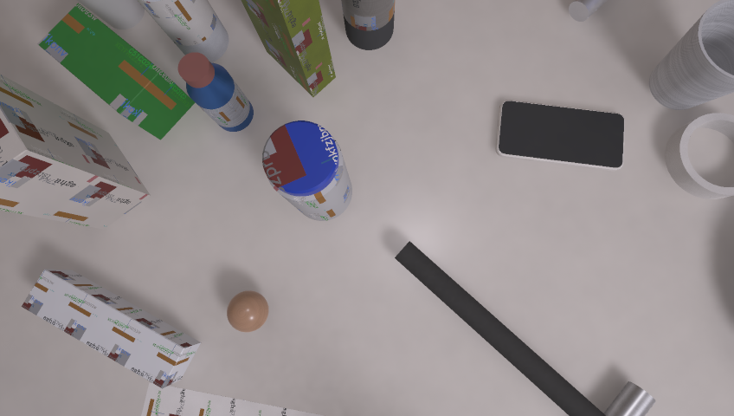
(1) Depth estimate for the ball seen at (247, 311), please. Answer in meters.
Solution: 0.411 meters
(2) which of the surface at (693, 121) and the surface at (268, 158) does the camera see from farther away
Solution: the surface at (693, 121)
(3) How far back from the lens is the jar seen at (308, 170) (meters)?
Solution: 0.330 meters
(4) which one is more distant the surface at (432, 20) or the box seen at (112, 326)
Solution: the surface at (432, 20)
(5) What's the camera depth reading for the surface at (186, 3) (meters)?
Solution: 0.413 meters
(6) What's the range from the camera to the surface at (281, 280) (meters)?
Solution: 0.457 meters
